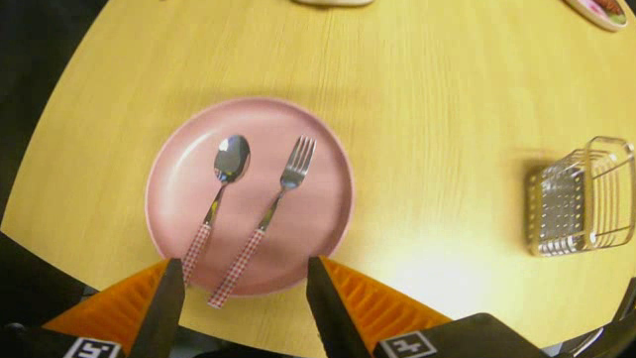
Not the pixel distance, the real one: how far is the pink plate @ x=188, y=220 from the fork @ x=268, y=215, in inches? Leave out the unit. 3.3
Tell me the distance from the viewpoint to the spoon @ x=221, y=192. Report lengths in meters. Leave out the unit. 0.311
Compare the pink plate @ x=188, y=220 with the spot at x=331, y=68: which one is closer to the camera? pink plate @ x=188, y=220
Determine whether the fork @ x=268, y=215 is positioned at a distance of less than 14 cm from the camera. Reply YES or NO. NO.
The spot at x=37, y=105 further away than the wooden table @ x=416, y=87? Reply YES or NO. YES.
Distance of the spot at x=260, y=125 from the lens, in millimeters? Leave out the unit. 329
